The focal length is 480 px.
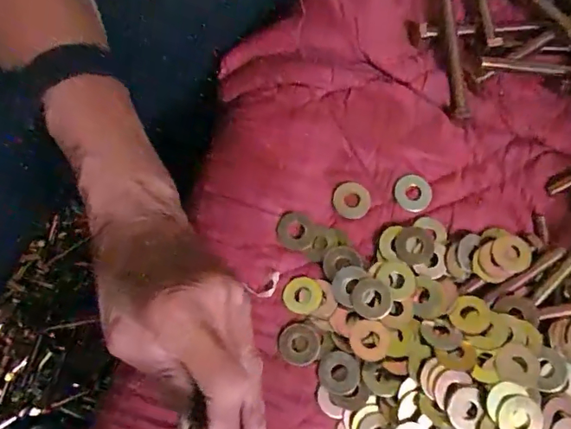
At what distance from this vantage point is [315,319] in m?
0.302

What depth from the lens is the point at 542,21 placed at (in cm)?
35.2

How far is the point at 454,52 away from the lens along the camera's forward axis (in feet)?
1.126

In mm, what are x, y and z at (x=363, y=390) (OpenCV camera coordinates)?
(47, 105, 288)

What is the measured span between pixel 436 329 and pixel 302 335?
3.23 inches

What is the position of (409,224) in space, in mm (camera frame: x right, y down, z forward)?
(82, 7, 317)

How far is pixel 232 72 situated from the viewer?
0.347 m

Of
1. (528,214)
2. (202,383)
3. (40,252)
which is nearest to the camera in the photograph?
(202,383)

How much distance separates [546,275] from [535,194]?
0.057 meters

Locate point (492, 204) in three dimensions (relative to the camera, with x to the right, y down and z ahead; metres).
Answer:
(0.139, -0.007, 0.324)

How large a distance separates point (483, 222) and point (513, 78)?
10.7 centimetres

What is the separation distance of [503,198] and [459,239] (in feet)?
0.144

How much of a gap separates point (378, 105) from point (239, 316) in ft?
0.560

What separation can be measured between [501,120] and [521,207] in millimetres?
62

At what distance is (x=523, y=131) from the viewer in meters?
0.338

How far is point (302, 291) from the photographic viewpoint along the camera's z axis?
307 millimetres

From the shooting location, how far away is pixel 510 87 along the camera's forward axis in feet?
1.113

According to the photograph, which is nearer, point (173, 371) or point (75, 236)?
point (173, 371)

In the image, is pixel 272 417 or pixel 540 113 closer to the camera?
pixel 272 417

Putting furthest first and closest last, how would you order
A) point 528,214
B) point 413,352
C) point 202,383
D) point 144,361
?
point 528,214 → point 413,352 → point 144,361 → point 202,383

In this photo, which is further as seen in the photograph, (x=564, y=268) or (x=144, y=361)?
(x=564, y=268)

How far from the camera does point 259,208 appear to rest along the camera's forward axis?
320 mm

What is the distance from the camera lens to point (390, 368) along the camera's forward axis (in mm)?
288
